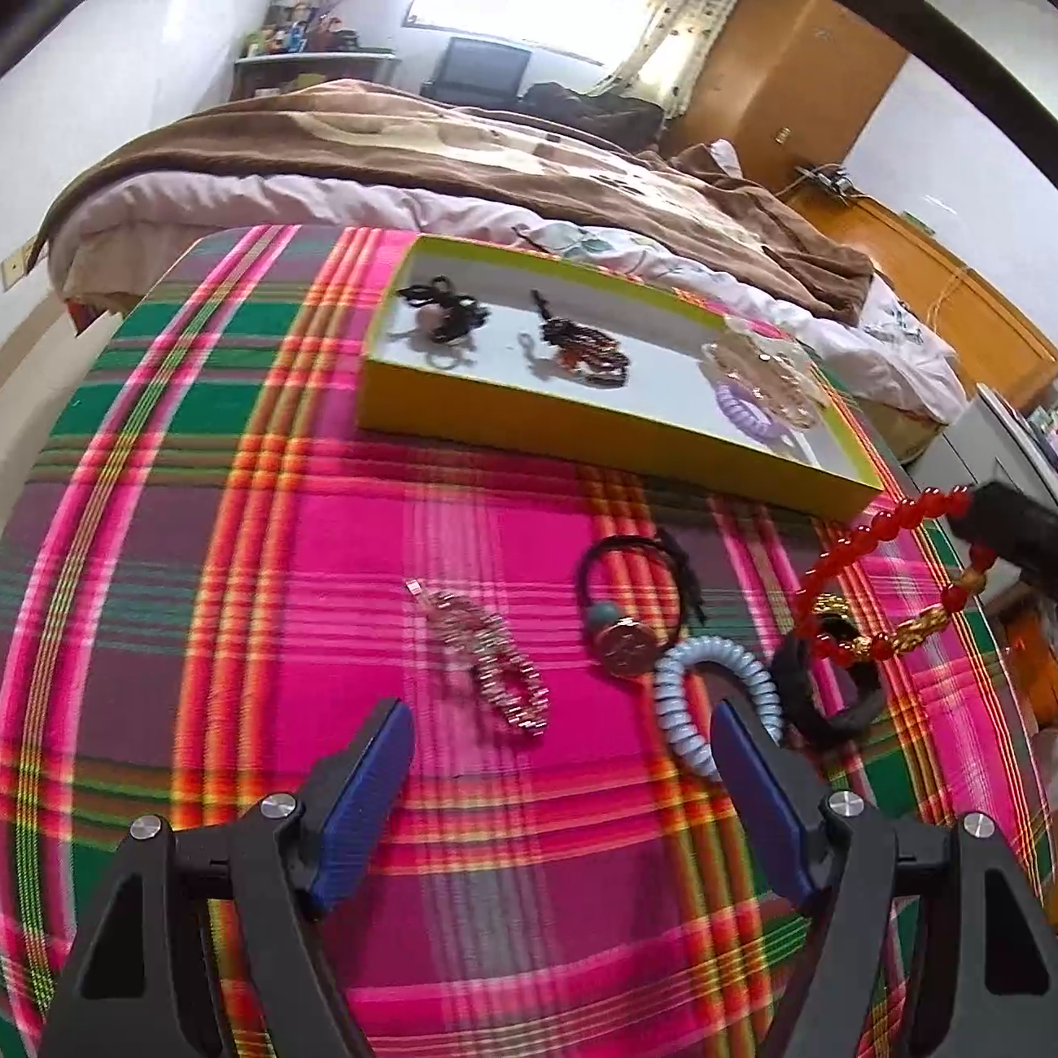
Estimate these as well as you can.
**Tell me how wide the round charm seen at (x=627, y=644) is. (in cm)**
Approximately 1.9 cm.

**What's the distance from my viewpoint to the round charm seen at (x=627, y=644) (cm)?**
Its depth is about 15.8 cm.

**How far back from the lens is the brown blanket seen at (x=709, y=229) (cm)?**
The brown blanket seen at (x=709, y=229) sits about 89.7 cm away.

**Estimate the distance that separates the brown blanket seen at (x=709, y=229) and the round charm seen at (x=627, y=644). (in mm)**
Just about 1119 mm.

